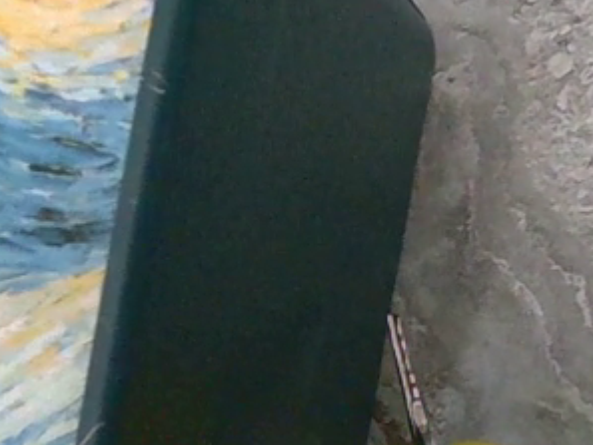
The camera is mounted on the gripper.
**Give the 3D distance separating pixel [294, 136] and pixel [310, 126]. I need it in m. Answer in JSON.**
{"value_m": 0.004}

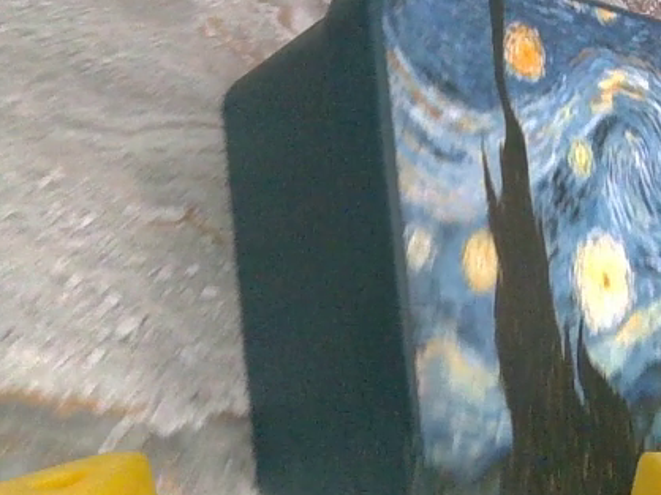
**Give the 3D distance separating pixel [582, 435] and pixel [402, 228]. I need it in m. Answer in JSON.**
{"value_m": 0.065}

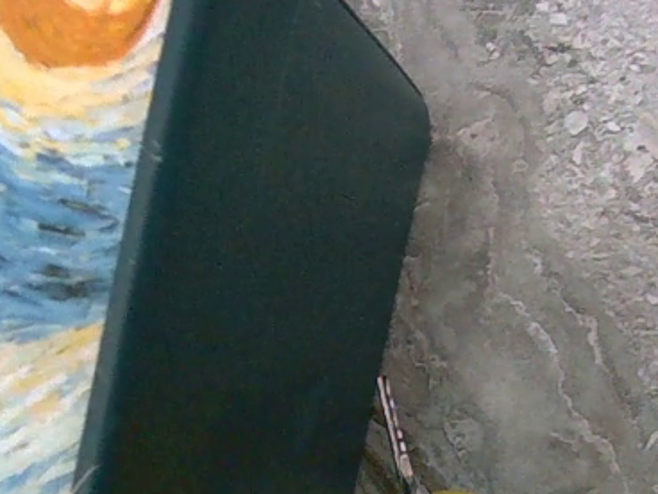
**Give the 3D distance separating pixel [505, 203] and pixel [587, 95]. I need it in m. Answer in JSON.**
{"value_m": 0.023}

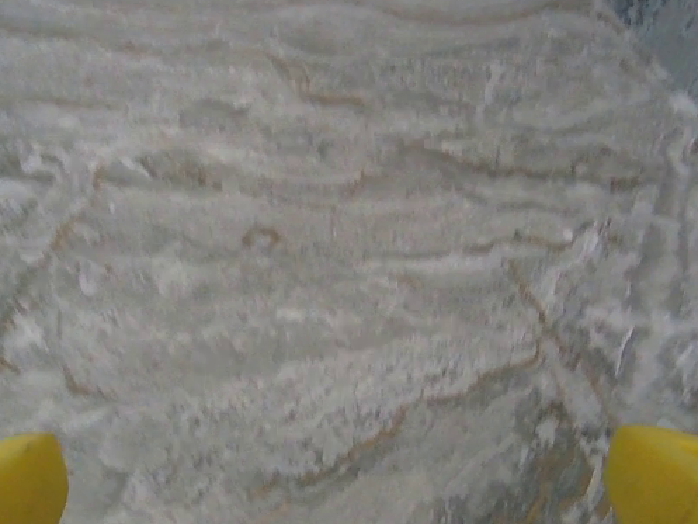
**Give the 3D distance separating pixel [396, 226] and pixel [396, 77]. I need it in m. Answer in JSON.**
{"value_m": 0.100}

